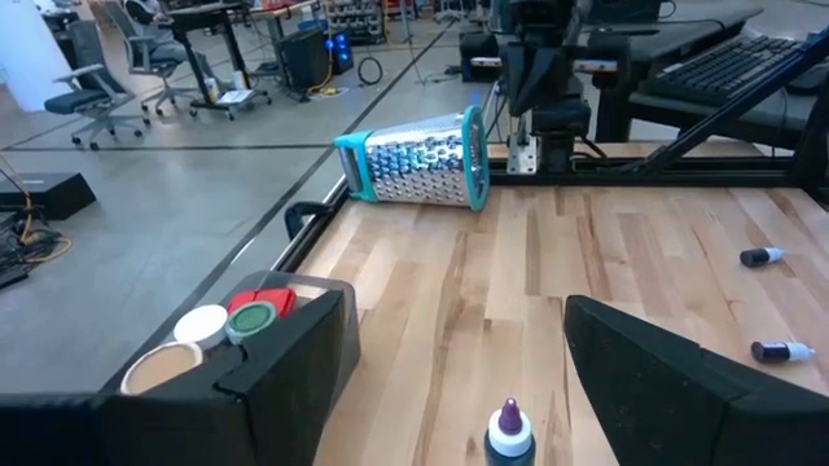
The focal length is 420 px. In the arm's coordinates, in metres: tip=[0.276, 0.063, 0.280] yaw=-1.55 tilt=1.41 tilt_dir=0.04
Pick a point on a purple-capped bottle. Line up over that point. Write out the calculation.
Purple-capped bottle: pixel (508, 438)
Where the gripper would land: below the image
Offset right in the image: about 0.028 m
Offset up in the image: about 0.083 m
Image right, in the arm's axes = (cos(yaw), sin(yaw)) = (cos(-1.55), sin(-1.55)) = (0.021, -1.000)
Image up, in the arm's axes = (-sin(yaw), cos(yaw)) = (1.000, 0.021)
Move = offset right * image right + offset up * image up = 0.028 * (0.021, -1.000) + 0.083 * (1.000, 0.021) = (0.084, -0.026) m
Target = tip + move = (0.276, 0.063) + (0.084, -0.026) = (0.360, 0.037) m
Distance to move = sqrt(0.084^2 + (-0.026)^2) = 0.088 m
Lined up before the move (within 0.02 m)? 0.088 >= 0.02, so no
